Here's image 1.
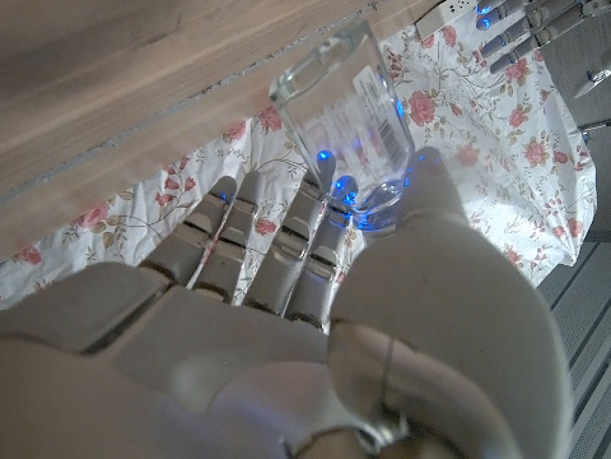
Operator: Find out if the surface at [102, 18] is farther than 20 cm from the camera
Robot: Nope.
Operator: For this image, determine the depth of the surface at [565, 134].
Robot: 91.6 cm.
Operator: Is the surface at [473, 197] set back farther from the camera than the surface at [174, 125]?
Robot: Yep.
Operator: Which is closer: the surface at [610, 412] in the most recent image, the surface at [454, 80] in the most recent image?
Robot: The surface at [454, 80] in the most recent image.
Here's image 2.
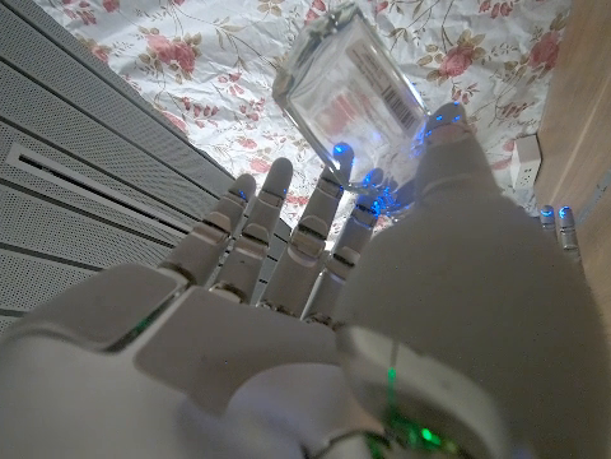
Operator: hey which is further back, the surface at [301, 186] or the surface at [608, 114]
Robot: The surface at [301, 186].
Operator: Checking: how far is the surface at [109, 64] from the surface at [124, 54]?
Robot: 5.3 cm.
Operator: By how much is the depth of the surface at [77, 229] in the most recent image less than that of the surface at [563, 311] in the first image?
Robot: 45.5 cm.
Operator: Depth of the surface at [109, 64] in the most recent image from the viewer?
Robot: 62.7 cm.
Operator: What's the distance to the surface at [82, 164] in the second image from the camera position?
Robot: 120.4 cm.
